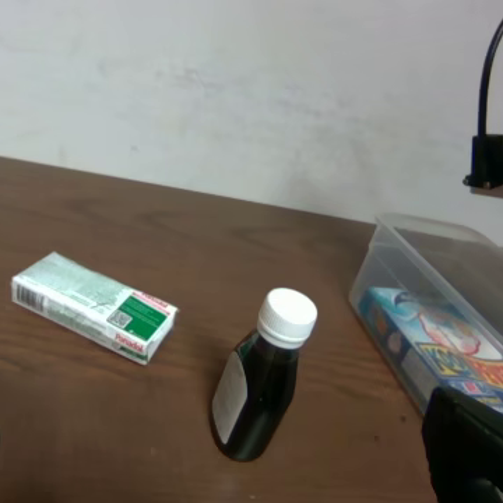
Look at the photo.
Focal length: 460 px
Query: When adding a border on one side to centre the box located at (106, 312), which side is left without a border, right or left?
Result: right
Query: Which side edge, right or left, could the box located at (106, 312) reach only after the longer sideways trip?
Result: right
